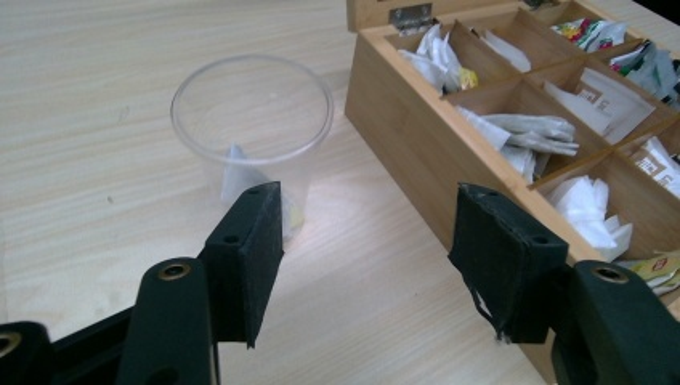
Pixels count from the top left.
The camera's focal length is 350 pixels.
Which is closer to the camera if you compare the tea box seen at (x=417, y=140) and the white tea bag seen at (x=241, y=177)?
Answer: white tea bag
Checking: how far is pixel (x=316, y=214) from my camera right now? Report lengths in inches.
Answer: 9.2
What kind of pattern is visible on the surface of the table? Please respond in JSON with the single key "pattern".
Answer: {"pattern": "wood grain"}
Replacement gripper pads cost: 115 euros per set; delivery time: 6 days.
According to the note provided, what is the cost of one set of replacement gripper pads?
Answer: One set of replacement gripper pads costs 115 euros.
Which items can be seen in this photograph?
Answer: The photograph shows a transparent plastic cup, a wooden box with compartments holding sachets and packets, a light-coloured table and two black gripper fingers.
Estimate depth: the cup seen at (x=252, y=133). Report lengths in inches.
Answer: 8.0
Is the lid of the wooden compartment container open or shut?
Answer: The lid of the wooden container is open.
